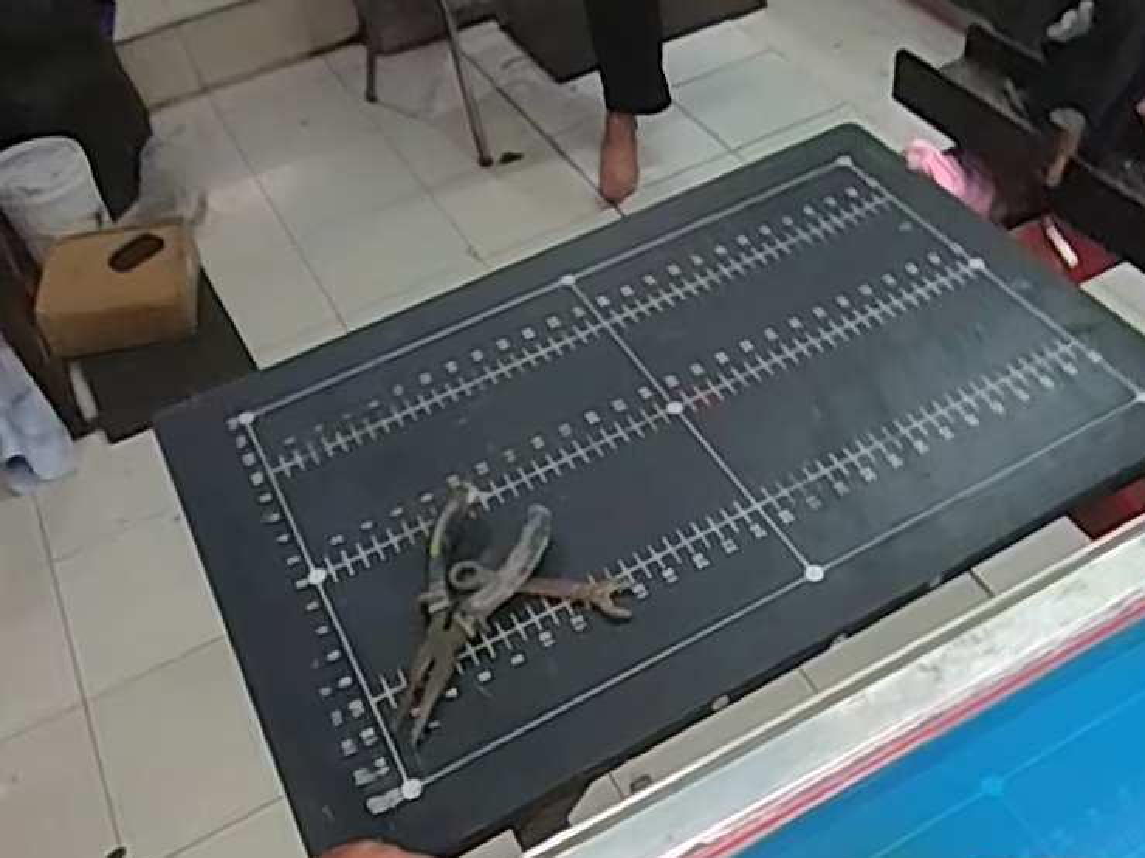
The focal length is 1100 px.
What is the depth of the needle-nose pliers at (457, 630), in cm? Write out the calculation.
Opposite edges: (468, 490), (414, 749)
Real span across the view ~ 14.9 cm
Span in the image = sqrt((468 - 414)**2 + (749 - 490)**2) = 265 px
Distance from the camera = focal length * real span / span in the image = 1100 * 14.9 / 265 = 61.8 cm
